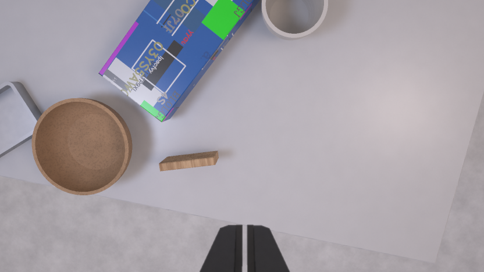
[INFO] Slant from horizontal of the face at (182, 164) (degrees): 1
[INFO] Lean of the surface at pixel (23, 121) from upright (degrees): 90
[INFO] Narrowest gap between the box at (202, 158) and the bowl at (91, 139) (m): 0.030
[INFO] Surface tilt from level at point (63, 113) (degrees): 64
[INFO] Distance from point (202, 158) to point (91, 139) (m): 0.131
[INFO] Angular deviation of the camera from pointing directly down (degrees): 8
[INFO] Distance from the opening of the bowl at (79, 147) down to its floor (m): 0.035
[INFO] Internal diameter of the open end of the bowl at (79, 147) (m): 0.091
